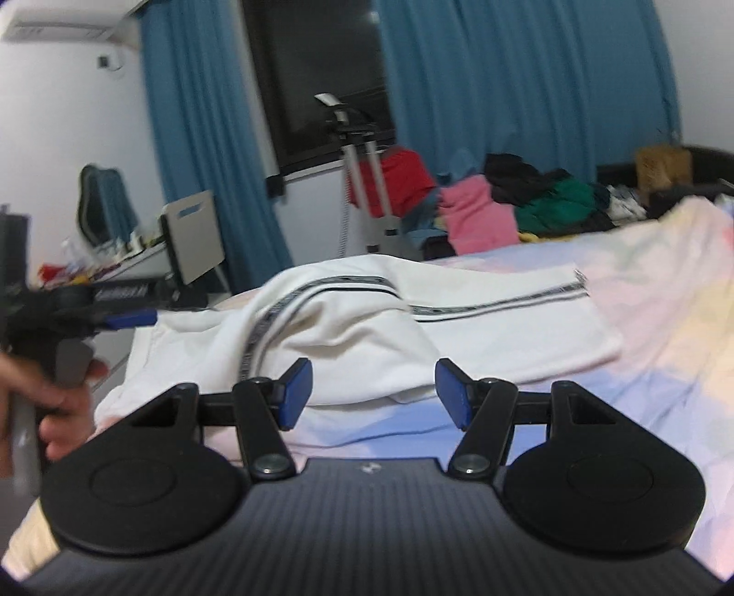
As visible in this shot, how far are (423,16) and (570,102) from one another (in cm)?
85.2

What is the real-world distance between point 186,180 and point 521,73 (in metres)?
2.152

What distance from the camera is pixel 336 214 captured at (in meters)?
1.963

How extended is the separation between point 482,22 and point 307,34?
1.026 m

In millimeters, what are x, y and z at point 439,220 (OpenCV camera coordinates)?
(295, -310, 1488)

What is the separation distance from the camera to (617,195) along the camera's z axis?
128.1 centimetres

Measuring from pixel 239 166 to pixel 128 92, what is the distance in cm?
113.5

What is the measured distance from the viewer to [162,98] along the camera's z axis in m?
1.779

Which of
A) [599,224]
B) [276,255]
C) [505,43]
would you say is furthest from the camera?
[276,255]

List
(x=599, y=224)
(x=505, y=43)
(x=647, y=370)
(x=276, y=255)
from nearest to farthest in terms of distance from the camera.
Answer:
(x=647, y=370) → (x=599, y=224) → (x=505, y=43) → (x=276, y=255)

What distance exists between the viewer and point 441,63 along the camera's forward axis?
139.4 centimetres

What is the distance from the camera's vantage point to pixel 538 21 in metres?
1.160

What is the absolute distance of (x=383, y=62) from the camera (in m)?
1.585

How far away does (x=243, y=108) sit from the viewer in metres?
1.710

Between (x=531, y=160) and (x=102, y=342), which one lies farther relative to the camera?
(x=531, y=160)

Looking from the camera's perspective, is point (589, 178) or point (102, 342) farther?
point (589, 178)

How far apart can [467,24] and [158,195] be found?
2255mm

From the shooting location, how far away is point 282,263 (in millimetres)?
2102

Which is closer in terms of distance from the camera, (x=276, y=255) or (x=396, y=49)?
(x=396, y=49)

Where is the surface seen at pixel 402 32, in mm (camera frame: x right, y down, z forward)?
(146, -1290, 1360)

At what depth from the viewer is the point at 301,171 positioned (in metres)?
1.914

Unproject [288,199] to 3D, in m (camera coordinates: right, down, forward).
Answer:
(-0.519, -0.553, 1.996)

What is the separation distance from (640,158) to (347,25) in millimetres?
1709
